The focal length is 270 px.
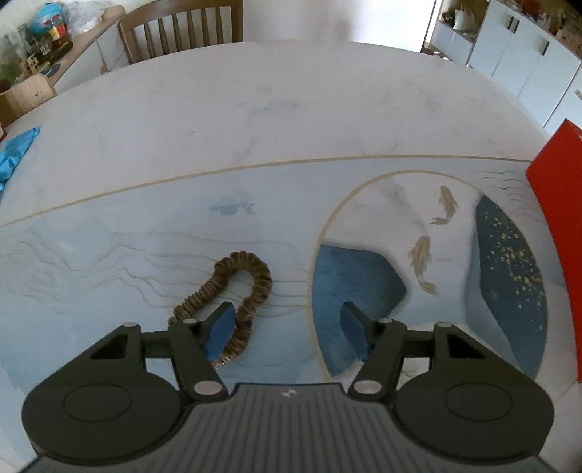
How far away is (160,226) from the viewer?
0.666ft

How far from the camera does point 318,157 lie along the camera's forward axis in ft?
0.784

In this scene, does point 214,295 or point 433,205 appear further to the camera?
point 433,205

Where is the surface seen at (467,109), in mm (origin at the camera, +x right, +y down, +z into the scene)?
(272, -201, 308)

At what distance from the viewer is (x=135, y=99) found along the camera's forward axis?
0.289m

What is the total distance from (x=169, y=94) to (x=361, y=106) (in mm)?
241

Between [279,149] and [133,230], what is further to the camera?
[279,149]

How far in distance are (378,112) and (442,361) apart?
0.952 feet

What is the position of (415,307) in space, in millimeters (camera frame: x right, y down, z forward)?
(93, 48, 178)

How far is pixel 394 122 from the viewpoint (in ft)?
0.889

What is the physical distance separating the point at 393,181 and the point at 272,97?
0.552ft

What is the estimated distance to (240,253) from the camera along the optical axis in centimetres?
18.0

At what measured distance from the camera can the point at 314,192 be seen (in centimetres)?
22.1

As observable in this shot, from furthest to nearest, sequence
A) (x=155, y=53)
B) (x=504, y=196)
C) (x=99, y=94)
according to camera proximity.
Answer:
(x=155, y=53) → (x=99, y=94) → (x=504, y=196)

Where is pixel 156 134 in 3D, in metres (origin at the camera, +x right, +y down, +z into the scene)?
(-0.143, -0.117, 0.254)

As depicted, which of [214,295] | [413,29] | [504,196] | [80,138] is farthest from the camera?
[413,29]

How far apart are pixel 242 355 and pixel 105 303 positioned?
11.5 cm

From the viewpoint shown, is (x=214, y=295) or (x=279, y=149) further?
(x=279, y=149)

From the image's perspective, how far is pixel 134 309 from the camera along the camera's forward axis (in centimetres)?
17.1

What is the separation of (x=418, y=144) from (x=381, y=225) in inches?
4.85

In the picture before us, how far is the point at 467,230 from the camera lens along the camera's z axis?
210mm

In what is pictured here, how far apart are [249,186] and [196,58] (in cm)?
29.0

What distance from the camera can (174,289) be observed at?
18.0cm
